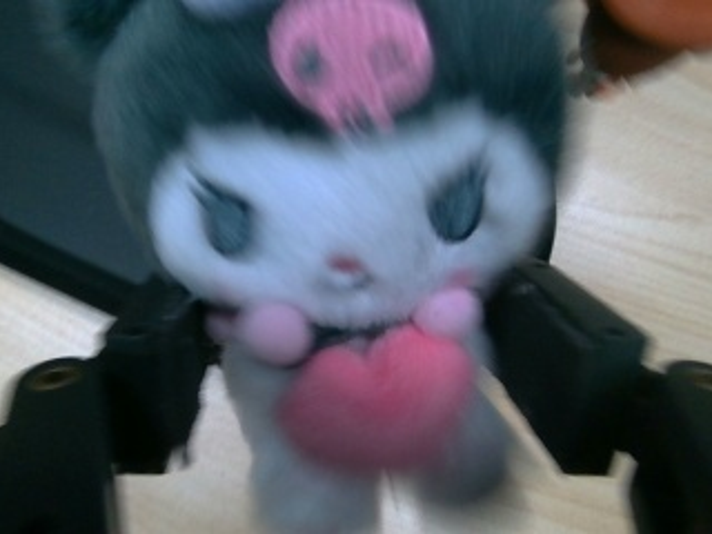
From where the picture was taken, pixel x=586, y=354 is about 0.070 m away.
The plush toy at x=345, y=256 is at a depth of 0.075 m.
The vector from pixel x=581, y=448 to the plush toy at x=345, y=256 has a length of 0.045 m.
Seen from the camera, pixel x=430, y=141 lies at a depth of 0.069 m.
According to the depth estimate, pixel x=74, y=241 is 0.203 m from the camera.
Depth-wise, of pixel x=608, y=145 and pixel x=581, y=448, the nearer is pixel x=581, y=448.
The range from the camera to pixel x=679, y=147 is 0.223 m.
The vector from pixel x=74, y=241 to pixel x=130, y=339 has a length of 0.166 m.
